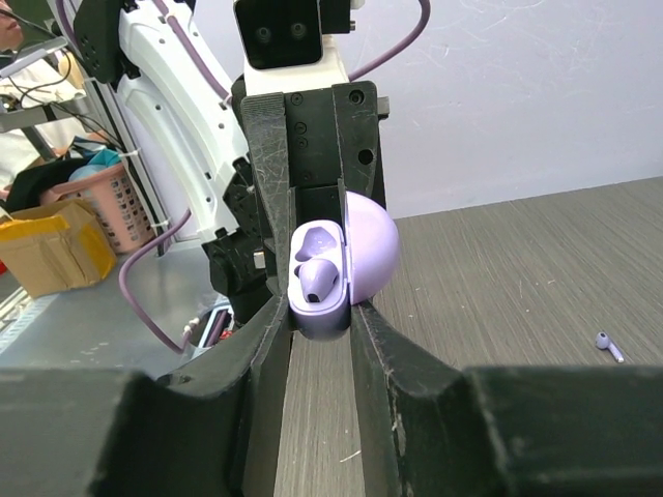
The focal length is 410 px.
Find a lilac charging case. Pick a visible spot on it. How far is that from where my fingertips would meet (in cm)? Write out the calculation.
Where the fingertips would meet: pixel (320, 302), depth ≈ 14.9 cm
Lilac charging case: pixel (337, 271), depth ≈ 13.9 cm
Forward = object depth − fingertip depth = 13.9 − 14.9 = -1.0 cm
Right of the fingertips ≈ 0.6 cm
Down from the fingertips ≈ -1.1 cm
Total distance = √(forward² + right² + down²) = √((-1.0)² + 0.6² + (-1.1)²) = 1.6 cm
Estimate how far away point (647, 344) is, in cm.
40.4
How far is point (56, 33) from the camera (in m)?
0.67
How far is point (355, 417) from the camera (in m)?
0.40
